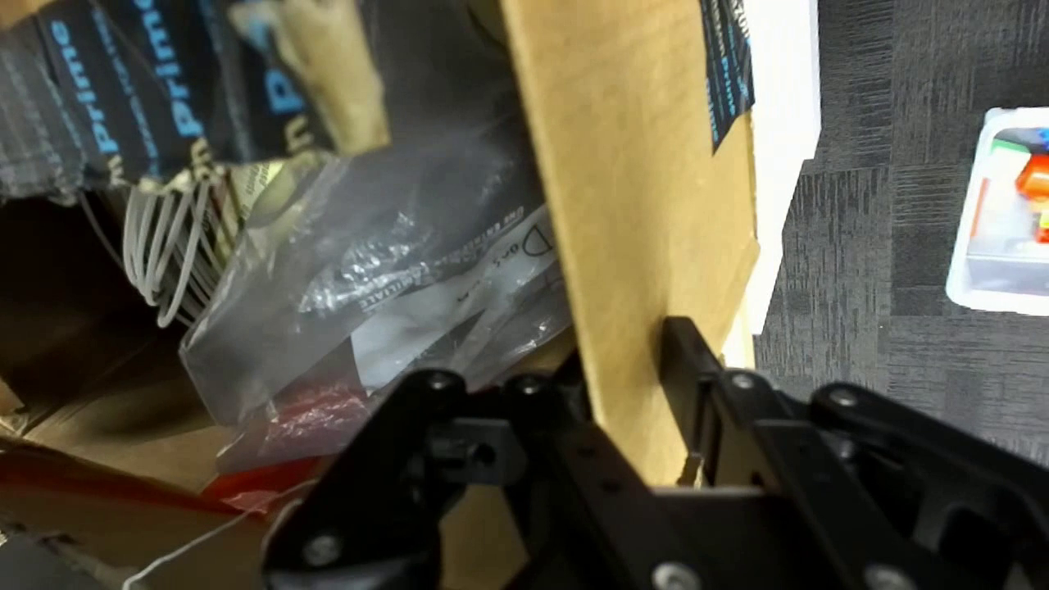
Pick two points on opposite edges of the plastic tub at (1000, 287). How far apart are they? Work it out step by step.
Real size: about 35.7 cm
Edges: (996, 108), (996, 311)
Size in pixels = 311 - 108 = 203 px
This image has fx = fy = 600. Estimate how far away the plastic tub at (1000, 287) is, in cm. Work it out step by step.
Distance from the camera = focal length * real size / size in pixels = 600 * 35.7 / 203 = 105.5 cm
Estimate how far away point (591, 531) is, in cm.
8.2
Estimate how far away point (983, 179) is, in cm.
107.7
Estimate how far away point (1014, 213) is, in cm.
108.1
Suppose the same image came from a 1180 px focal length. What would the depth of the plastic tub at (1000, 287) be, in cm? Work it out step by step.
Distance from the camera = focal length * real size / size in pixels = 1180 * 35.7 / 203 = 207.5 cm
